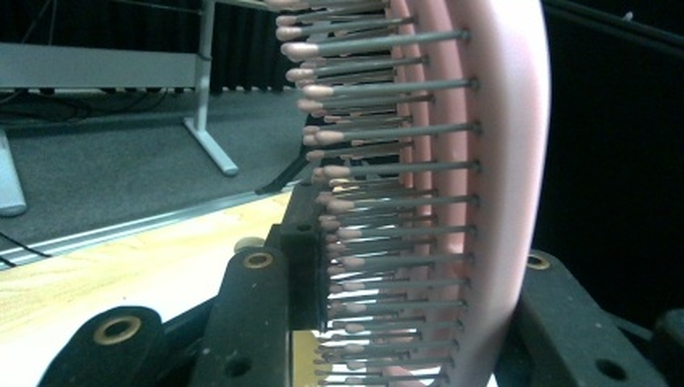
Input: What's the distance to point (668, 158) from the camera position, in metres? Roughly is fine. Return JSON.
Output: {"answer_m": 0.76}
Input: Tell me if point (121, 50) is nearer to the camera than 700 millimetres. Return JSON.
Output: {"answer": false}
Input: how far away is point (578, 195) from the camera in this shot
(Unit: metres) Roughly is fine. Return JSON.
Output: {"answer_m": 0.89}
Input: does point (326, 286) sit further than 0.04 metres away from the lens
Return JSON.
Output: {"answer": true}
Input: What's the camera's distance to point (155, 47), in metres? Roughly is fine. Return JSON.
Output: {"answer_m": 1.64}
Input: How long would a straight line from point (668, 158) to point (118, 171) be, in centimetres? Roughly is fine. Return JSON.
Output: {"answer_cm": 171}
